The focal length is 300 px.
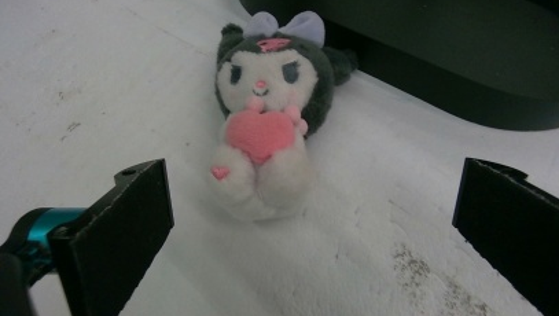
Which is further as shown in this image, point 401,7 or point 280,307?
point 401,7

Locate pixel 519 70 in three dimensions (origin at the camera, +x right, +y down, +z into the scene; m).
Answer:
(0.161, -0.058, 0.198)

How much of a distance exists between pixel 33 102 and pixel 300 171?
209 millimetres

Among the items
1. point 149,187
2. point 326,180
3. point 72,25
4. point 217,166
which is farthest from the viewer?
point 72,25

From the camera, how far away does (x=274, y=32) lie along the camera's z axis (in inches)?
6.53

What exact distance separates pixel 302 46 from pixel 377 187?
86 millimetres

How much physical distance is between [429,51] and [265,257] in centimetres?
18.0

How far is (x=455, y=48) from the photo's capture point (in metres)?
0.211

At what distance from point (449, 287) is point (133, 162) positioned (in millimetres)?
186

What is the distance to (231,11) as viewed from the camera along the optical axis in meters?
0.245

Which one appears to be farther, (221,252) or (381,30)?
(381,30)

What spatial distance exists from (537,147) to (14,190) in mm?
313

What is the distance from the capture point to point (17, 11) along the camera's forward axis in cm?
26.3

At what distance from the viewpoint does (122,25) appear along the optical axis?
0.806ft

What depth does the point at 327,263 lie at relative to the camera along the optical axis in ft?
0.493

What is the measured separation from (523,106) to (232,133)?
157 mm

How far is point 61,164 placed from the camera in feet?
0.612

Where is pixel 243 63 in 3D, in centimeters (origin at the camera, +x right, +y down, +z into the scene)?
(-1.8, -4.7, 14.9)

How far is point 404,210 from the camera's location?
160mm

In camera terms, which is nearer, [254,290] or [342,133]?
[254,290]

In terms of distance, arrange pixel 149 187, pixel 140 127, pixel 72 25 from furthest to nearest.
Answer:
pixel 72 25
pixel 140 127
pixel 149 187

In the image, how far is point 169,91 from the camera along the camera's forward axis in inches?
8.23

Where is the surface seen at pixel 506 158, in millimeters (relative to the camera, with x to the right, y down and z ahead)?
(131, 0, 171)
